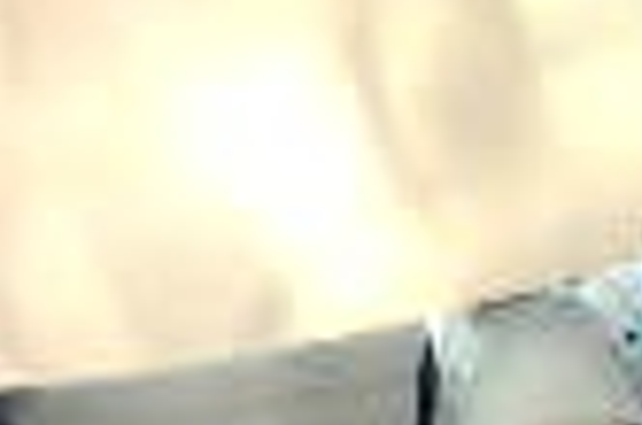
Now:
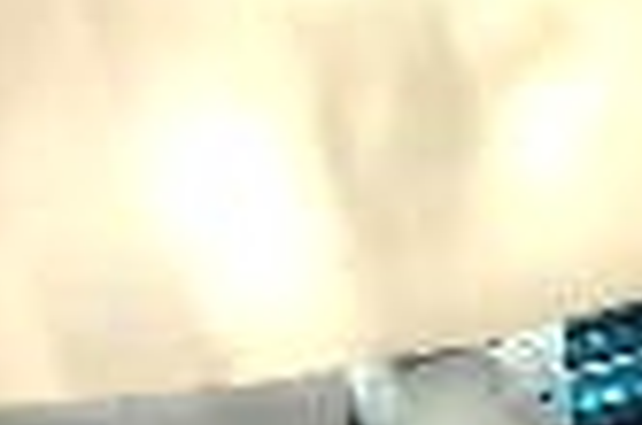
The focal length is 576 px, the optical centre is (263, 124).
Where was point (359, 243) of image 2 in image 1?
[424, 183]
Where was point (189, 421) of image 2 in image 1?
[266, 375]
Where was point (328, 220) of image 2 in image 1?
[389, 160]
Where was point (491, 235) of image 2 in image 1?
[565, 164]
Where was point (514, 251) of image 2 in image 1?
[591, 180]
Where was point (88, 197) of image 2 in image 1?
[134, 157]
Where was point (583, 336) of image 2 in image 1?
out of view
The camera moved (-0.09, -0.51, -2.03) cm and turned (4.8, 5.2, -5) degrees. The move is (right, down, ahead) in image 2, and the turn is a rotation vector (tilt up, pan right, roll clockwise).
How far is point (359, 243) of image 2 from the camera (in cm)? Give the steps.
In image 1: (424, 183)
Lens distortion: small
With the camera's turn undone = (424, 183) rotated by (-4.8, -5.2, 5) degrees = (363, 242)
Disparity in x = 363 − 359 = 4 px, too small to triangulate
Estimated depth ≈ 30.1 cm
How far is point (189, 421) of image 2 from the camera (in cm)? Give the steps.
In image 1: (266, 375)
Lens distortion: too large to triangulate
Estimated depth ≈ 116.0 cm
